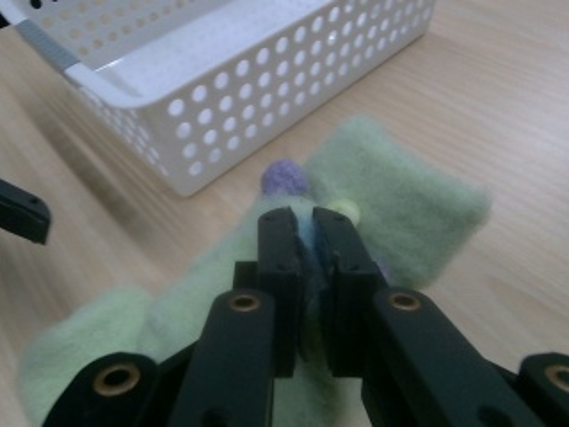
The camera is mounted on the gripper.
depth from camera for the spot at [408, 34]
[inches]
=> 12.7 inches.
What's nearer the camera in this picture, the spot at [200, 80] or the spot at [338, 308]?
=> The spot at [338, 308].
Estimate the real-world distance between the spot at [447, 150] and the spot at [200, 80]. [inches]
=> 6.6 inches.
Compare the spot at [447, 150] with the spot at [512, 280]: which one is closer to the camera?
=> The spot at [512, 280].
